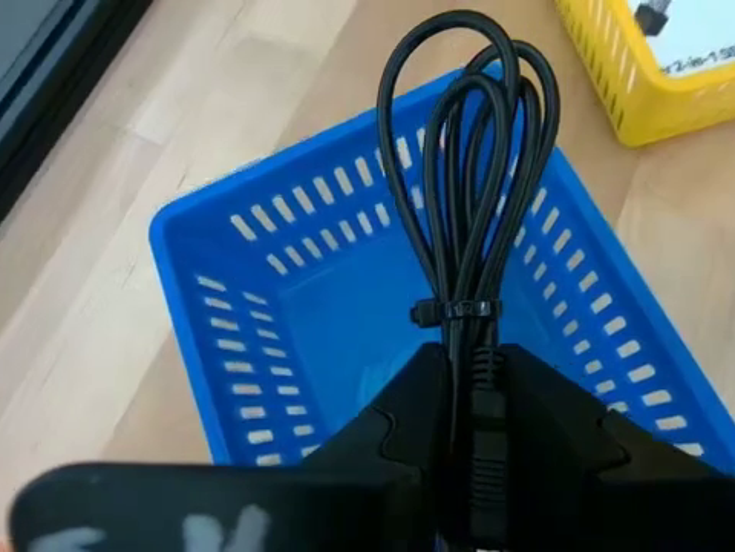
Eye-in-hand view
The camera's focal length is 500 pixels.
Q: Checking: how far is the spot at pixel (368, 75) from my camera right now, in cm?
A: About 21.7 cm
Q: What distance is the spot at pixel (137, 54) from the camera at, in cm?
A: About 24.4 cm
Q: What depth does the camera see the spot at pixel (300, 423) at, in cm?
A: About 16.0 cm
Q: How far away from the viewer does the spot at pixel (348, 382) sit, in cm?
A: About 17.5 cm
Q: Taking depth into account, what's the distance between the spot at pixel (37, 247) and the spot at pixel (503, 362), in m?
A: About 0.209 m
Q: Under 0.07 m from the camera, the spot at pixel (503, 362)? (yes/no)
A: No
